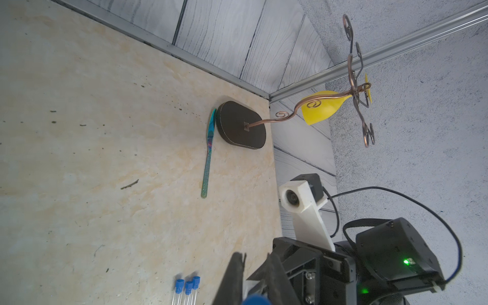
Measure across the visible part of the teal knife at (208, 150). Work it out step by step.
Actual size ≈ 21.6 cm
Opposite edges: (203, 198), (213, 110)
Size in pixels = √((213 - 203)² + (198 - 110)²) = 89 px
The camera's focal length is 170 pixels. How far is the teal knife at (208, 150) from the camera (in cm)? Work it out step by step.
Depth = focal length × actual size / size in pixels = 170 × 21.6 / 89 = 41.3 cm
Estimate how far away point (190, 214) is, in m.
0.380
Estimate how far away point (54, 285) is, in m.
0.218
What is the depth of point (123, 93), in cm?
29.9
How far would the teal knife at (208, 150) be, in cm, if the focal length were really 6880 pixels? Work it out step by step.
Depth = focal length × actual size / size in pixels = 6880 × 21.6 / 89 = 1669.8 cm
